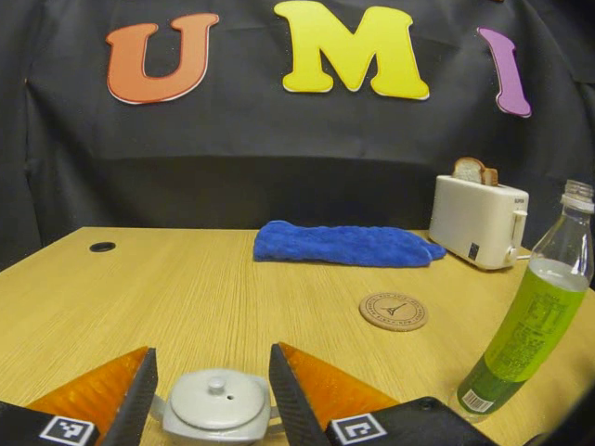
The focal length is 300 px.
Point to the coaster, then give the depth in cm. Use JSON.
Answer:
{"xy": [394, 311], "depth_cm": 32.9}

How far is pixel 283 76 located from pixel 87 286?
603 millimetres

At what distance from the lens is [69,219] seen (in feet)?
2.126

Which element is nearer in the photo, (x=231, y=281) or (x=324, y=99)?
(x=231, y=281)

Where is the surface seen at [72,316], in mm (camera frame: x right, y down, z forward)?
(-248, 124, 250)

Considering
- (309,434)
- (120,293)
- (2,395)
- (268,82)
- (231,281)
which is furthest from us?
(268,82)

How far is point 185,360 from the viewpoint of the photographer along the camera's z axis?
0.733ft

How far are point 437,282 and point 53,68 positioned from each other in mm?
1079

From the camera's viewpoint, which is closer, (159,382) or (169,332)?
(159,382)

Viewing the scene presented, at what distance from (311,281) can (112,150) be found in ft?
1.911

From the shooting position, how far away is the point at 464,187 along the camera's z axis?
0.483m

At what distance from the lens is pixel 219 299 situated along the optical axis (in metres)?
0.345

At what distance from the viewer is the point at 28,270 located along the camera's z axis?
339 millimetres

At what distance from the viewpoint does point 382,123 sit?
0.600 meters

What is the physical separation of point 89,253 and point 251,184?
0.374 metres

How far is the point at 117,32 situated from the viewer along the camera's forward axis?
0.555 metres

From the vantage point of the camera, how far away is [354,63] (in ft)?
1.880

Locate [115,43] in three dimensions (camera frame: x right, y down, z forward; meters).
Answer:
(-0.446, -0.587, 0.562)
